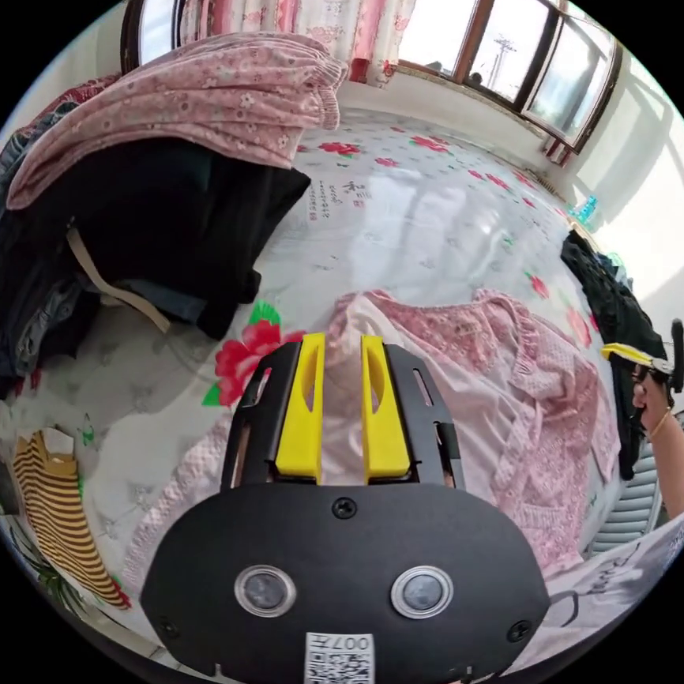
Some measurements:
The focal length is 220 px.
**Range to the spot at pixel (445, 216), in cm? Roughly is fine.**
about 48 centimetres

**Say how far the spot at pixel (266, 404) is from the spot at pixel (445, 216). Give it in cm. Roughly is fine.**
about 61 centimetres

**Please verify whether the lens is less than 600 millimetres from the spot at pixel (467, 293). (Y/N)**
Y

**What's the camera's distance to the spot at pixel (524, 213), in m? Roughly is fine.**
about 0.62 metres

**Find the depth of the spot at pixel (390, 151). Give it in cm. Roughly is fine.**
about 65 centimetres

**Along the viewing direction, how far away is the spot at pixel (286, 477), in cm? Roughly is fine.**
about 6 centimetres

